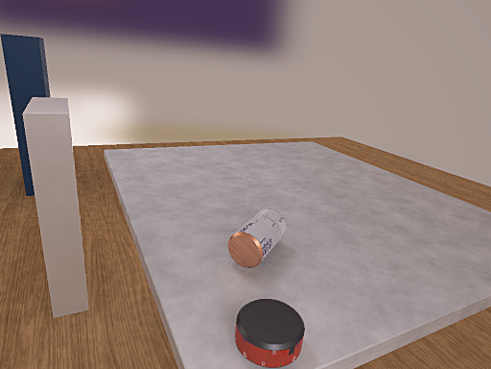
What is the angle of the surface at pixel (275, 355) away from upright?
About 1 degree
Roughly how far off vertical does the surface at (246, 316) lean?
About 90 degrees
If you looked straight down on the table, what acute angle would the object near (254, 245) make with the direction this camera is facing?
About 25 degrees
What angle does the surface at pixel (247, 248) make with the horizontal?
About 90 degrees
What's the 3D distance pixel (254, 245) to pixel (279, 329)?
About 0.165 m
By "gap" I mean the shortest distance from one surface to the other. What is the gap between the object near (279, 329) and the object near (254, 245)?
About 0.100 m
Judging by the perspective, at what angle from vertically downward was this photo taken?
About 70 degrees
